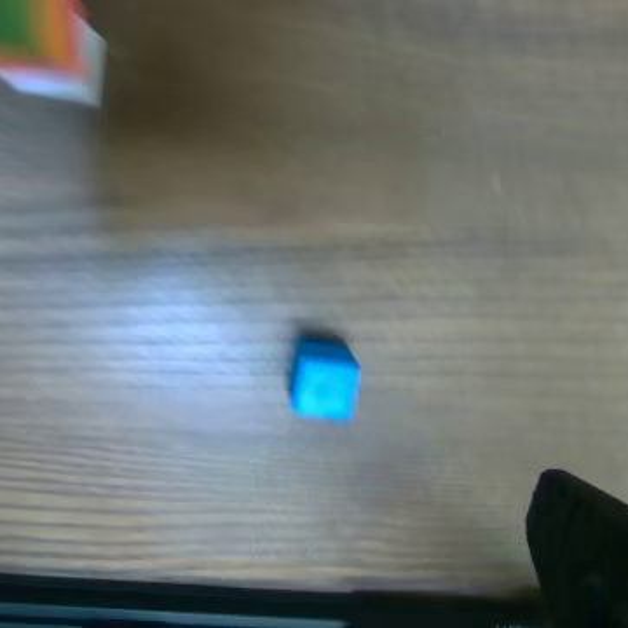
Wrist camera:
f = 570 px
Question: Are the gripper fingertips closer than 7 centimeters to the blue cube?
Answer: no

